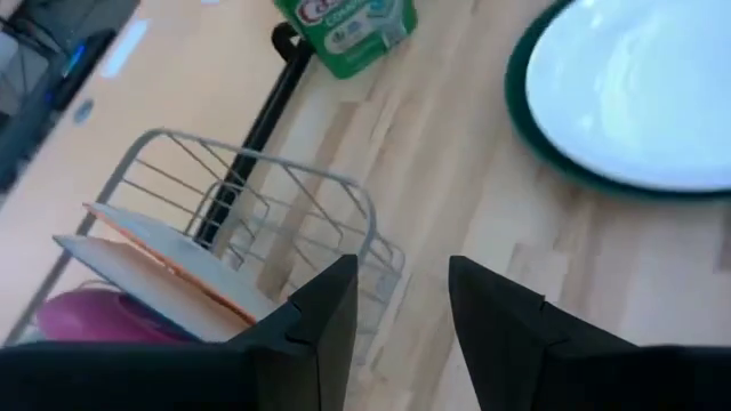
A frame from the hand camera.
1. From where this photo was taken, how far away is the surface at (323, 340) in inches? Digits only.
2.4
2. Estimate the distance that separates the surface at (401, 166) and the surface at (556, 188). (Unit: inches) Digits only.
6.2
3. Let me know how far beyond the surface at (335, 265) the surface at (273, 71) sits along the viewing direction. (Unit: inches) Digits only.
20.2
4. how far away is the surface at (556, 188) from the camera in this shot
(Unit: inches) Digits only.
12.9
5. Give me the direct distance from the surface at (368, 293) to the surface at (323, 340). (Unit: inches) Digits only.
12.0
